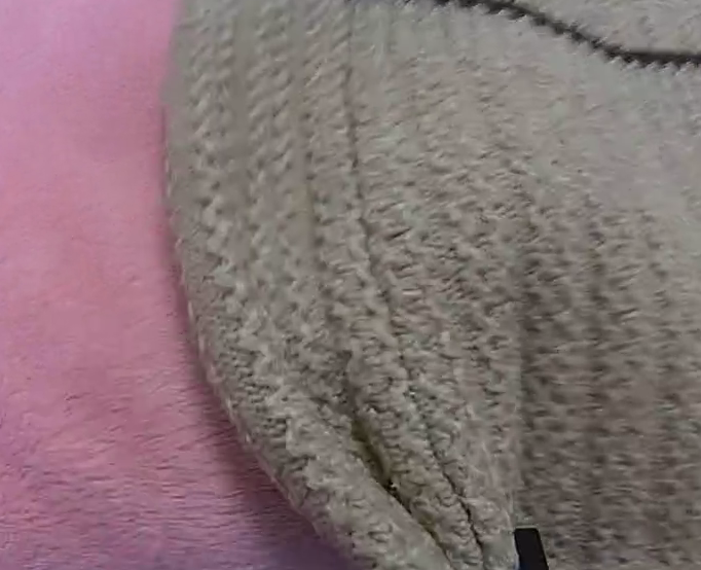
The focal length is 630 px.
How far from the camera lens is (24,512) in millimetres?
102

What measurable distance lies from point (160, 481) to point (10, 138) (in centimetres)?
10.1

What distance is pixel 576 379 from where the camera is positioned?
0.361 feet

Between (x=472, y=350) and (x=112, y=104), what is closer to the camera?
(x=472, y=350)

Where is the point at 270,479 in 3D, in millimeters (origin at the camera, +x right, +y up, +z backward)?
(-14, -33, -106)

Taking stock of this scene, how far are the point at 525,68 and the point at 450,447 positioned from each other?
9.6 cm

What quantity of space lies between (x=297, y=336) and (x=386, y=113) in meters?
0.052

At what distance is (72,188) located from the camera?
137 mm

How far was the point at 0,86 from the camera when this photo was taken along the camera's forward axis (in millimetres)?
156

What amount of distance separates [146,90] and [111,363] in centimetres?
7.4

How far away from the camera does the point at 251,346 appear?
105 millimetres

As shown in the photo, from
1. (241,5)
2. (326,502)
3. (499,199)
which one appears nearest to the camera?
(326,502)

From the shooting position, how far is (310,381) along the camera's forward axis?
0.104 m

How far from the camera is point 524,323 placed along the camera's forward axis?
11.2 cm

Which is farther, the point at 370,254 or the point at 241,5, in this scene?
the point at 241,5

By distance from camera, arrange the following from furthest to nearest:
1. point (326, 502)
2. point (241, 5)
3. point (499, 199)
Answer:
point (241, 5), point (499, 199), point (326, 502)

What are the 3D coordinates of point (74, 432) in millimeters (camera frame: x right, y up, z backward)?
(-53, -26, -110)

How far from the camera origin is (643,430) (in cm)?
10.7

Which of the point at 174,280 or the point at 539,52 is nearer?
the point at 174,280

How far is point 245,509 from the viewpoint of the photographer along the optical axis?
104 millimetres

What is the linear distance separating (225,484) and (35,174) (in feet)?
0.296

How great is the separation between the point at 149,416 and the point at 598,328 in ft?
0.280

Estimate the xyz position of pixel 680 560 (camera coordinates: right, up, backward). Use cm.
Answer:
(6.4, -5.2, -10.2)
